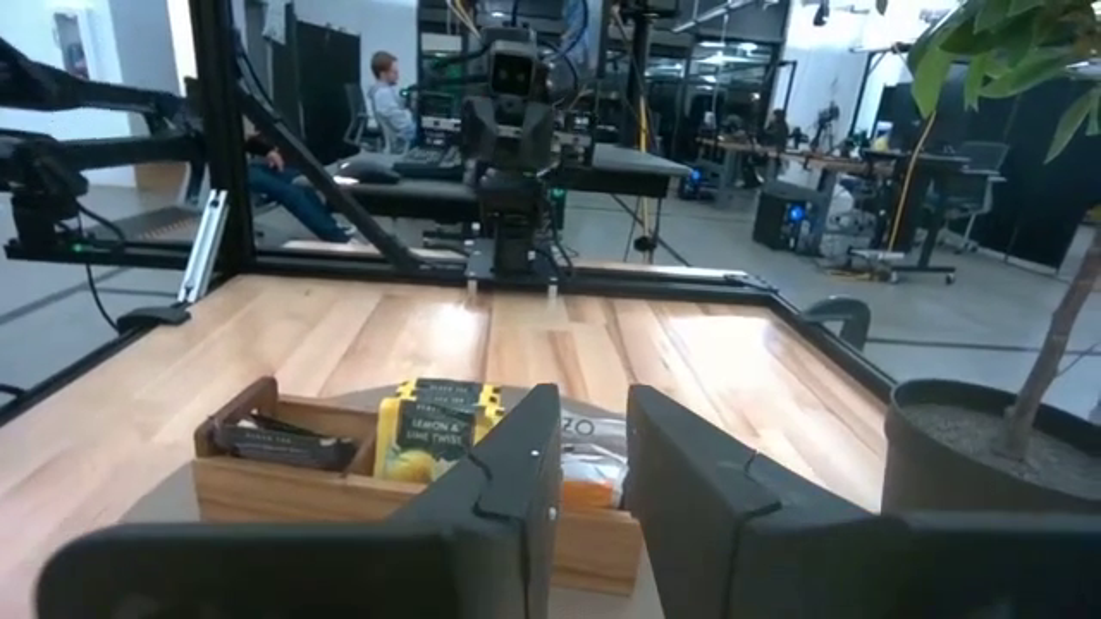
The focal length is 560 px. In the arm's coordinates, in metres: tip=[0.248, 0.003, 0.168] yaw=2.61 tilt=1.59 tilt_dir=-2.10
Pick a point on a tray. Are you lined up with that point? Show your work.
Tray: pixel (276, 485)
Where the gripper would land if lowered straight down: below the image
Error right in the image ≈ -0.141 m
Error up in the image ≈ 0.148 m
Image right, in the arm's axes = (cos(yaw), sin(yaw)) = (cos(2.61), sin(2.61)) = (-0.862, 0.507)
Image up, in the arm's axes = (-sin(yaw), cos(yaw)) = (-0.507, -0.862)
Move = error right × image right + error up × image up = -0.141 × (-0.862, 0.507) + 0.148 × (-0.507, -0.862) = (0.047, -0.199) m
Target = tip + move = (0.248, 0.003) + (0.047, -0.199) = (0.295, -0.196) m
Length of the move = √(0.047² + (-0.199)²) = 0.204 m
Lined up (within 0.02 m)? 0.204 ≥ 0.02, so no
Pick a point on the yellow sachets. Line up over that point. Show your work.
Yellow sachets: pixel (424, 437)
Where the gripper would land if lowered straight down: below the image
Error right in the image ≈ -0.067 m
Error up in the image ≈ 0.172 m
Image right, in the arm's axes = (cos(yaw), sin(yaw)) = (cos(2.61), sin(2.61)) = (-0.862, 0.507)
Image up, in the arm's axes = (-sin(yaw), cos(yaw)) = (-0.507, -0.862)
Move = error right × image right + error up × image up = -0.067 × (-0.862, 0.507) + 0.172 × (-0.507, -0.862) = (-0.029, -0.182) m
Target = tip + move = (0.248, 0.003) + (-0.029, -0.182) = (0.219, -0.179) m
Length of the move = √((-0.029)² + (-0.182)²) = 0.184 m
Already lined up (within 0.02 m)? 0.184 ≥ 0.02, so no
